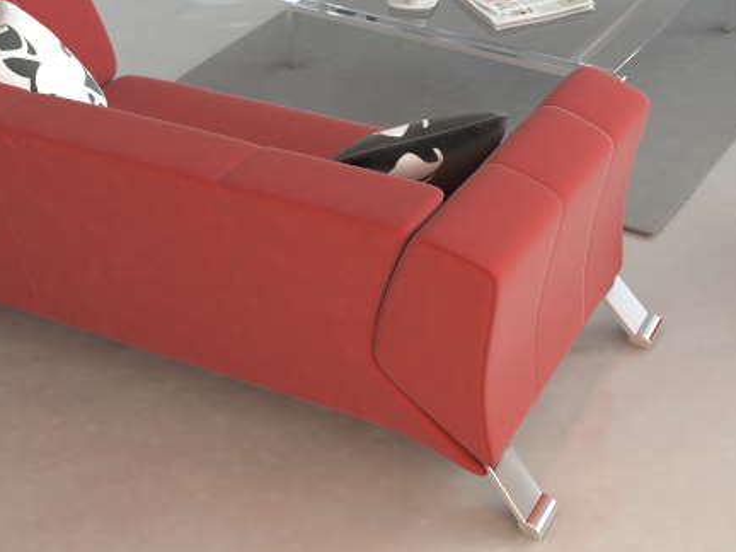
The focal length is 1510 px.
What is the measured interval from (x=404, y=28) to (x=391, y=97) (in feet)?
0.92

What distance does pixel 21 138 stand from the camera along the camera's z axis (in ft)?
10.2

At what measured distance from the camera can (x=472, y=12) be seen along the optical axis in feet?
15.1

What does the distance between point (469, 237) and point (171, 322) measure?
0.83 meters

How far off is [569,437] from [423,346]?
0.61 m

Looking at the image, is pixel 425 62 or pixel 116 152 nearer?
pixel 116 152

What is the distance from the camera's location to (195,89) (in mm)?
4005

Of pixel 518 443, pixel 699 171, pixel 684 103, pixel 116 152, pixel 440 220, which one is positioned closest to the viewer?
pixel 440 220

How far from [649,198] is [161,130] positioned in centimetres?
164

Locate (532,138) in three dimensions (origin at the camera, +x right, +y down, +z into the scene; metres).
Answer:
(0.34, -0.28, 3.11)

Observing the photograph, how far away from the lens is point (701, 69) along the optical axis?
489 cm

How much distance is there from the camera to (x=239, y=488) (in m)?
3.30

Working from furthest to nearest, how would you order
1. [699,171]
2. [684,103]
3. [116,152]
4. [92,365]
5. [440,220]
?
[684,103] → [699,171] → [92,365] → [116,152] → [440,220]

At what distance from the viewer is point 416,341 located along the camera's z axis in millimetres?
2959

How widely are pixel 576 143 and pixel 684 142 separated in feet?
4.74

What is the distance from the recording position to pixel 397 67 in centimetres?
494

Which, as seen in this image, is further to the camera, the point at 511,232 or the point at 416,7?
the point at 416,7

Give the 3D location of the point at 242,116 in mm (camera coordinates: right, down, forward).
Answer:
(-322, -409, 3860)

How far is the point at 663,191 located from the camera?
13.9 feet

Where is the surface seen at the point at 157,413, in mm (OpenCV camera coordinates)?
(-486, 314, 3514)

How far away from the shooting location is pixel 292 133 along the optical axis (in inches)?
149

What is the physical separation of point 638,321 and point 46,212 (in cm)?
144
